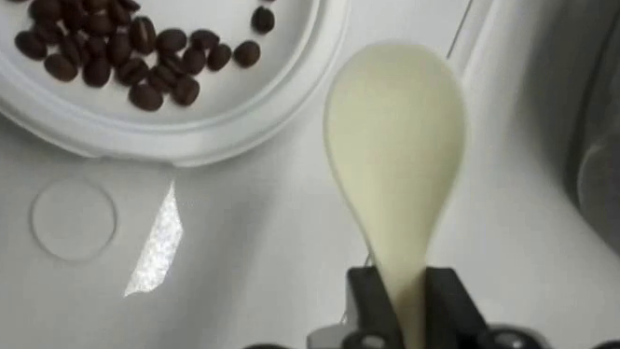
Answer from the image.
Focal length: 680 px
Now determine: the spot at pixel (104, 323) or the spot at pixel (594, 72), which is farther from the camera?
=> That would be the spot at pixel (594, 72).
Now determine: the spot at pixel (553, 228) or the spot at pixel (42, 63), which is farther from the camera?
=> That would be the spot at pixel (553, 228).
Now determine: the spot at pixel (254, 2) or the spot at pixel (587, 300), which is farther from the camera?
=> That would be the spot at pixel (587, 300).
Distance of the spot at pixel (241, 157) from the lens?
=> Looks like 24.7 centimeters.
